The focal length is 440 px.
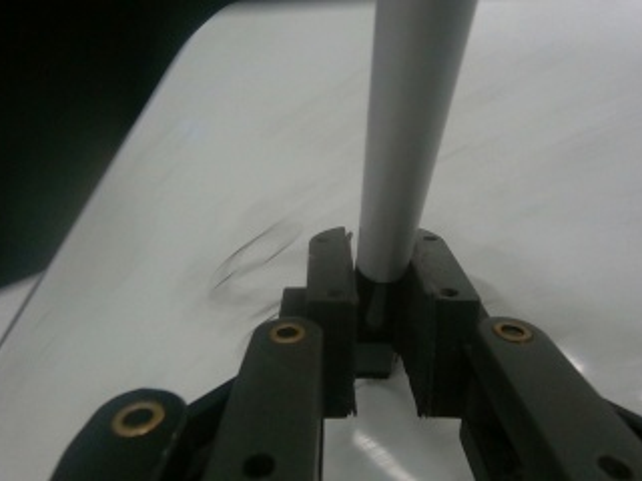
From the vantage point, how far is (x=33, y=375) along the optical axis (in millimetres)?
225

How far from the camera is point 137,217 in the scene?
0.742 ft

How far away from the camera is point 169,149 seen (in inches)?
9.25

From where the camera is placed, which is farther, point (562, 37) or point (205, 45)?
point (205, 45)

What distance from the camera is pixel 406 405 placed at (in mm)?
108

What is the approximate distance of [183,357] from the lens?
0.163 meters

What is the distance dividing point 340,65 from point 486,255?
0.106 meters

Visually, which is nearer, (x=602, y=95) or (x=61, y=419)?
(x=602, y=95)

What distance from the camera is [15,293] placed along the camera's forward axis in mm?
423

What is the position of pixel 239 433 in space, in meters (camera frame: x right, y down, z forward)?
(-0.009, 0.023, 0.051)

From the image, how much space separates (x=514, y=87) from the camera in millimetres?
125

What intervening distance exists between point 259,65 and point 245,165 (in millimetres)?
60

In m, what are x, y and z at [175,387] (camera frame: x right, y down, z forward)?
(-0.053, 0.054, 0.160)

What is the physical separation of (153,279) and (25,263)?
0.275 meters

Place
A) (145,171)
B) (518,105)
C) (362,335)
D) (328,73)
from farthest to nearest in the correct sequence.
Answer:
(145,171) → (328,73) → (518,105) → (362,335)

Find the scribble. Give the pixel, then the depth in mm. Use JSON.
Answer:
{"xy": [245, 261], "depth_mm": 164}

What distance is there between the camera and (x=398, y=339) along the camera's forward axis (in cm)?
9.1
